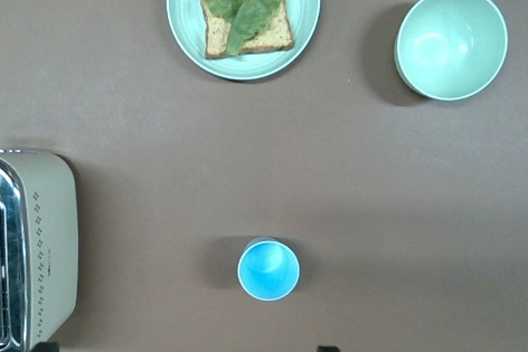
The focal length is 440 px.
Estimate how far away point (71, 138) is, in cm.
61.0
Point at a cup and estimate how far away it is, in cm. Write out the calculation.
Position in the image: (269, 267)
Endpoints: (255, 297), (282, 243)
Apparent size = √((282 − 255)² + (297 − 243)²) = 60 px
Real size ≈ 8.4 cm
Depth = focal length × real size ÷ apparent size = 440 × 8.4 ÷ 60 = 61.6 cm
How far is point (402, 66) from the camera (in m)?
0.547
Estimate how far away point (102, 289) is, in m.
0.639
